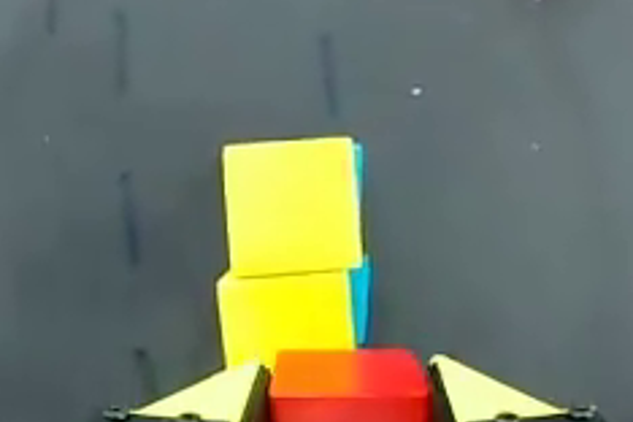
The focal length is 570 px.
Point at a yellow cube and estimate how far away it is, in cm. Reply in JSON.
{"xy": [293, 198], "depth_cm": 12.9}
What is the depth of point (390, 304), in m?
0.22
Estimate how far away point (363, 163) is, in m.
0.22
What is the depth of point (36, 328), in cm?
20.2
